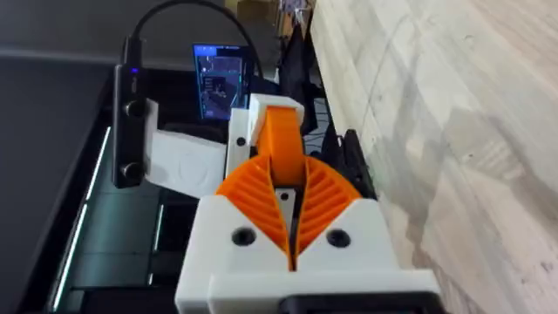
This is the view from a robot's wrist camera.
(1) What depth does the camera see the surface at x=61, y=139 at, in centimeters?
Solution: approximately 251.3 cm
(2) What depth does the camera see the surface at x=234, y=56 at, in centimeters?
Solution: approximately 195.4 cm
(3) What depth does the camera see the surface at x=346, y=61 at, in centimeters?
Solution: approximately 54.9 cm
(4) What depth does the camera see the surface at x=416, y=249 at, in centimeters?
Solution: approximately 32.1 cm
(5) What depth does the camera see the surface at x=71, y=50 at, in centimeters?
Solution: approximately 283.4 cm
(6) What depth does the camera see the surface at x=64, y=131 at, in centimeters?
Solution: approximately 256.3 cm
